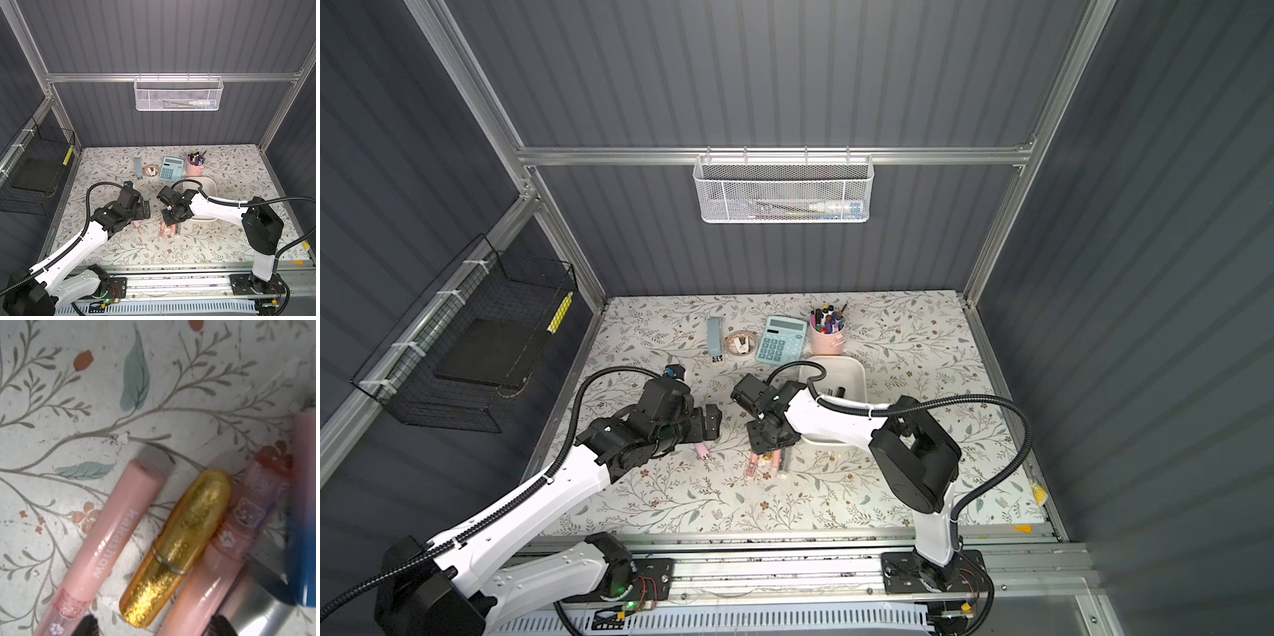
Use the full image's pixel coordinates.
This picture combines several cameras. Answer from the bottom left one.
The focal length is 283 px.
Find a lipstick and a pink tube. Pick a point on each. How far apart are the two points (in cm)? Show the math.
Lipstick: at (176, 547), depth ≈ 11.8 cm
Pink tube: at (111, 538), depth ≈ 12.4 cm
Offset across the image ≈ 2.8 cm
Depth offset = 12.4 - 11.8 = 0.6 cm
Straight-line distance = √(offset across the image² + depth offset²) = √(2.8² + 0.6²) = 2.9 cm
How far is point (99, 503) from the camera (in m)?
0.14
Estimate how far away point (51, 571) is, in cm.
14.7
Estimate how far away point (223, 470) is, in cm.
12.5
